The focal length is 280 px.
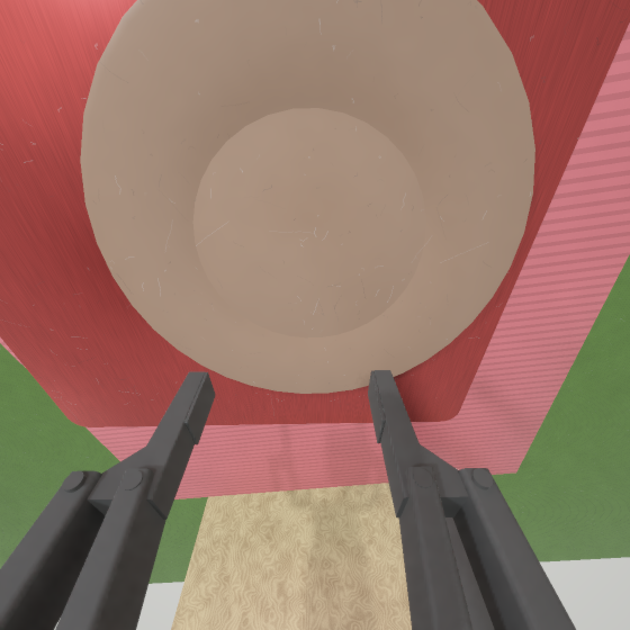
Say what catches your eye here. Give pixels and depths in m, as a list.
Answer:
- plate [307,180]: 0.163 m

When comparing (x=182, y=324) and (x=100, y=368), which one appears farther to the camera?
(x=100, y=368)

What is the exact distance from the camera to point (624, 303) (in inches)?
49.06

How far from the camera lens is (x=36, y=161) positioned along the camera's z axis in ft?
0.525

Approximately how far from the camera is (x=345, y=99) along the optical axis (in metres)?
0.141

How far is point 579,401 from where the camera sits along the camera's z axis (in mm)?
1625

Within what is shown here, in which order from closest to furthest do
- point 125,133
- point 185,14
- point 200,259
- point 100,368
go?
point 185,14 → point 125,133 → point 200,259 → point 100,368

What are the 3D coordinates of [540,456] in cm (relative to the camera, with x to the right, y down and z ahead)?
(159.1, 99.6, 195.8)

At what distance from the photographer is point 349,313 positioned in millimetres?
216

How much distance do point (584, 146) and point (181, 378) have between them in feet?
1.103

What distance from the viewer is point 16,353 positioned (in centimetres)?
24.2

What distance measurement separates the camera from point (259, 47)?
0.414ft

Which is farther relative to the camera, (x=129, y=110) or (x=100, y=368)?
(x=100, y=368)

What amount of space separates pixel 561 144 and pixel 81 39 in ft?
0.836

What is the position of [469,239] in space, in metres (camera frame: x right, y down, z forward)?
(0.099, -0.048, 0.177)

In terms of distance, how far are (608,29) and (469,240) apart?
0.107 metres

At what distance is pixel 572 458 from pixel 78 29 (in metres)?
2.920

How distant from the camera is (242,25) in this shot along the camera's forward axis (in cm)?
12.1
